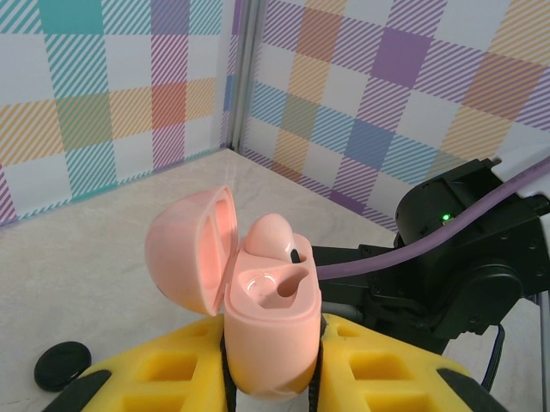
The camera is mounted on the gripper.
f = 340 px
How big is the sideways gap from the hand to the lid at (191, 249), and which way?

Maybe 1.7 centimetres left.

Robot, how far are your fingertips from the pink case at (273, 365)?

The fingertips are 2.5 centimetres from the pink case at (273, 365).

